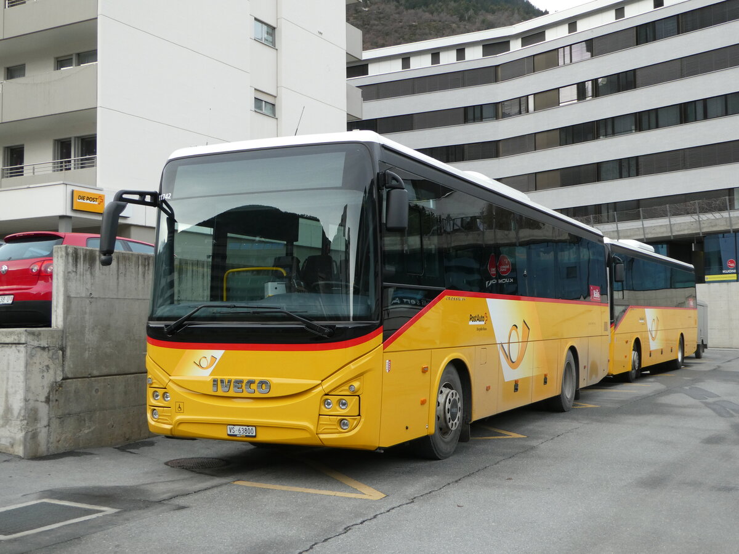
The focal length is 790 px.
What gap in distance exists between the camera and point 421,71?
6172cm

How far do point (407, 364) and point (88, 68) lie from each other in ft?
68.4

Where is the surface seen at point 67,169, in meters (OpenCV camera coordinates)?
(-10.50, -3.74, 27.48)

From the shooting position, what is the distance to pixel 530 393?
11.2 meters

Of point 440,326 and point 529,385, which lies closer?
point 440,326

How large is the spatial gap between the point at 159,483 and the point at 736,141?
4468cm

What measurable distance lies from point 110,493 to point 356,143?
3804mm

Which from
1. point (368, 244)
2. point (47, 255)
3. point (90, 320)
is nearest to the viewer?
point (368, 244)

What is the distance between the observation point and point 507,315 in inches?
404

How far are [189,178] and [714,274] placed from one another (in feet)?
132

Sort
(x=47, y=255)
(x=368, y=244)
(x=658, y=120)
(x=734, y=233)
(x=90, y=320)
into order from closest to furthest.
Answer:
(x=368, y=244), (x=90, y=320), (x=47, y=255), (x=734, y=233), (x=658, y=120)

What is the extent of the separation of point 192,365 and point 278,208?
5.46 feet

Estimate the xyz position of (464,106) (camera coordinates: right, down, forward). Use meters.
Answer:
(7.19, -13.00, 60.12)

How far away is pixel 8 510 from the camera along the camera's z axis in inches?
248

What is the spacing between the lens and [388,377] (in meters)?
7.21

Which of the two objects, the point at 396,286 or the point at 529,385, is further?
the point at 529,385

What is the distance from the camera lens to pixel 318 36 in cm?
3512

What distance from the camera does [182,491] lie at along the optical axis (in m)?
6.93

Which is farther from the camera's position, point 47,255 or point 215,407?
point 47,255

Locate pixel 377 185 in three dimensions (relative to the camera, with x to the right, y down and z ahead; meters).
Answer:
(0.07, -0.83, 7.18)

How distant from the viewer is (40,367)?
842cm

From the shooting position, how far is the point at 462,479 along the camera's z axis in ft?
24.5

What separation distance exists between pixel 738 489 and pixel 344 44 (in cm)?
3258
